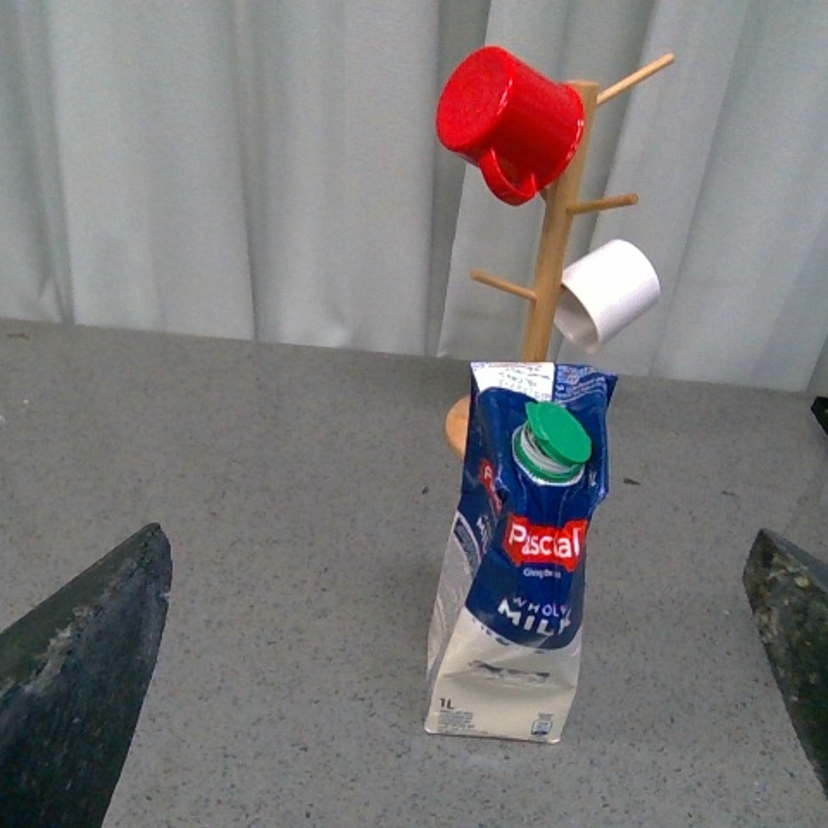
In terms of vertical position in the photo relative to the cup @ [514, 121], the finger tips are further down.
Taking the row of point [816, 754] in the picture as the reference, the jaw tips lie above it.
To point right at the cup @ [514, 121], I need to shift 6.6 cm right and 1.9 cm up.
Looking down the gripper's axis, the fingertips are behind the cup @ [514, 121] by 36.7 cm.
